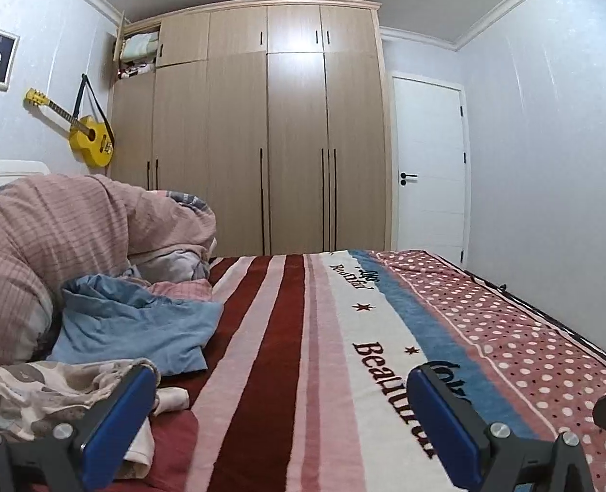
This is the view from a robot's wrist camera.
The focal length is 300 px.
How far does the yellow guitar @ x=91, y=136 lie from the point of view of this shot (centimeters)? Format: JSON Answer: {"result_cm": 162}
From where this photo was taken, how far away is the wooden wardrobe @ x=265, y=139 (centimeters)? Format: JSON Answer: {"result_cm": 197}
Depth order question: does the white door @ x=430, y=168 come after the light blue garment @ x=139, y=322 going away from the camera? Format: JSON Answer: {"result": true}
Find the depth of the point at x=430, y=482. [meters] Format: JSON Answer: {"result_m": 0.20}
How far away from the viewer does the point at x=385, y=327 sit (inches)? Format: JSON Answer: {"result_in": 23}
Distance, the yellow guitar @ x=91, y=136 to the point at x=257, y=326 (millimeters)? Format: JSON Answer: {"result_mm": 1991}
